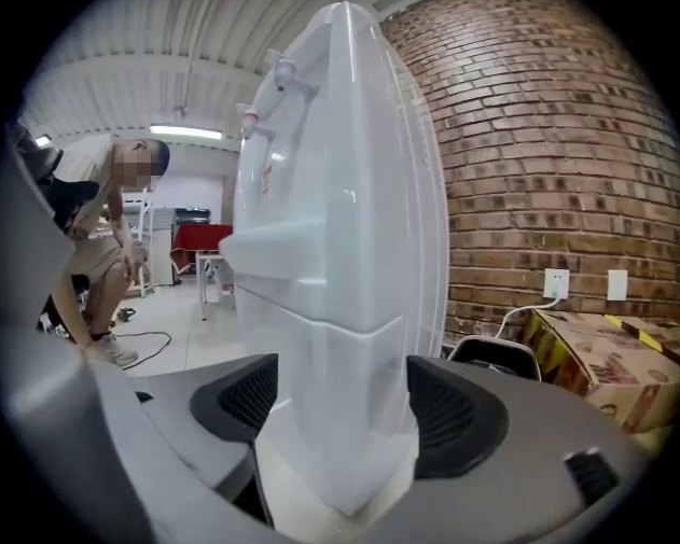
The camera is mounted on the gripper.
Question: Which one's further back, the surface at [338, 177] or the surface at [227, 189]? Use a full sentence.
Answer: Given the surface at [338, 177] and the surface at [227, 189], the farther one from the lens is the surface at [227, 189].

Question: Estimate the camera's range to the surface at [194, 296]. (in cm) Use a full sentence.
Answer: Looking through the camera, the surface at [194, 296] is about 158.2 cm away.

Question: The surface at [209, 212] is how far from the surface at [265, 162]? (in cm) Use a full sentence.
Answer: The direct distance between the surface at [265, 162] and the surface at [209, 212] works out to 409.2 cm.

Question: Identify whichever of the surface at [209, 212] and the surface at [442, 136] lies farther from the camera. Use a full sentence.
Answer: As for the surface at [209, 212] and the surface at [442, 136], the farther away is the surface at [209, 212].

Question: For this image, determine the depth of the surface at [482, 362]. (in cm) Use a full sentence.
Answer: The camera is separated from the surface at [482, 362] by 32.9 cm.

Question: Between the surface at [338, 177] and the surface at [227, 189], how far is it? (in cm) Use a full sentence.
Answer: The actual distance between the surface at [227, 189] and the surface at [338, 177] is close to 420.1 cm.

Question: Quick sanity check: the surface at [265, 162] more than 15 cm out from the camera? True or false?
Answer: true

